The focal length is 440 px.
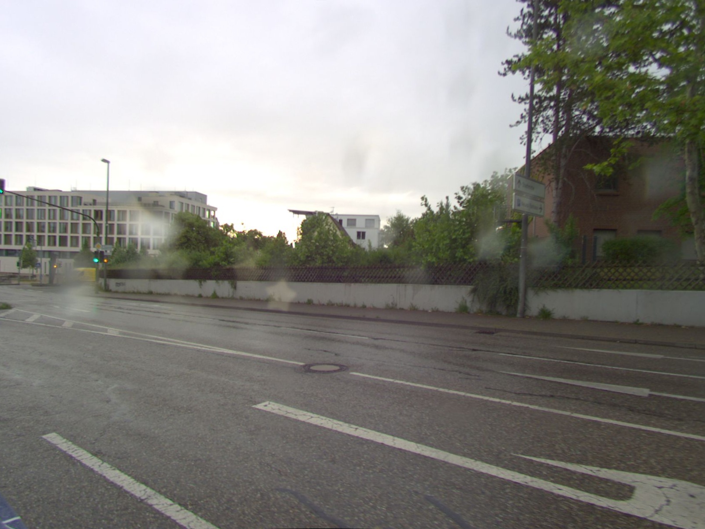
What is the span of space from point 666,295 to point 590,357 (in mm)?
2404

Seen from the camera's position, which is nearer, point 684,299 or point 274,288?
point 684,299

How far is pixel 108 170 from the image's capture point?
33349 mm

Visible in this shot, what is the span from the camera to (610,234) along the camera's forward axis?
2622 centimetres

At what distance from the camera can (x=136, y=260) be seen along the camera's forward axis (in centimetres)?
4334

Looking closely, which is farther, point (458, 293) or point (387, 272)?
point (387, 272)

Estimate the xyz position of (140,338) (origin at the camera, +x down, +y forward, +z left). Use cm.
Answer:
(167, 988, 492)

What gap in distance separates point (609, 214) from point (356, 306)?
56.2 ft

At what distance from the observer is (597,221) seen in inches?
1020

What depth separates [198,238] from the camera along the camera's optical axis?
64.6 m

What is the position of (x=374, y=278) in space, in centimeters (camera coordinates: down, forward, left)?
(53, 1750, -85)

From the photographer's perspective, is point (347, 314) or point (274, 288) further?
point (274, 288)

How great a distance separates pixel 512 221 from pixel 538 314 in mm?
21294

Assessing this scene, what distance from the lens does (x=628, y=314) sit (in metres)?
12.1

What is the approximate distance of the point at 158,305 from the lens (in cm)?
2254

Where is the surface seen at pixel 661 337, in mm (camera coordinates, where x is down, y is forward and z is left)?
(1568, 10141, -6757)

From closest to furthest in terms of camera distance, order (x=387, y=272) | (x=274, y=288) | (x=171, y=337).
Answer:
1. (x=171, y=337)
2. (x=387, y=272)
3. (x=274, y=288)

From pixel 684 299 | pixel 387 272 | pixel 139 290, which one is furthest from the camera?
pixel 139 290

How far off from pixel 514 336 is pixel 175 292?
2140 centimetres

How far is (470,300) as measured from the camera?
14761 millimetres

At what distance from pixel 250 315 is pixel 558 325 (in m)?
10.5

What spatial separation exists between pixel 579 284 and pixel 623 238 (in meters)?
13.3

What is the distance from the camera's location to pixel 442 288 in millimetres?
15366
